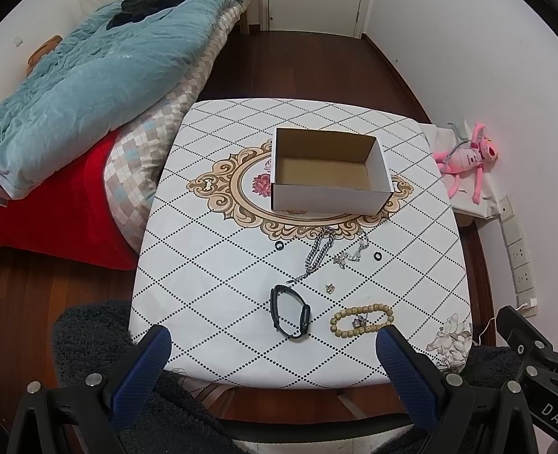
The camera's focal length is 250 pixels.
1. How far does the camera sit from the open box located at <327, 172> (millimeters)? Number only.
423
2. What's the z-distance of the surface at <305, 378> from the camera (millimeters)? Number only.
279
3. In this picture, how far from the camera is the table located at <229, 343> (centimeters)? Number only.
29.7
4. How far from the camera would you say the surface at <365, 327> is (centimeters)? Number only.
30.9
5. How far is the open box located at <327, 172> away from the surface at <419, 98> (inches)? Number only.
48.7
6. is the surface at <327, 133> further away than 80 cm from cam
no
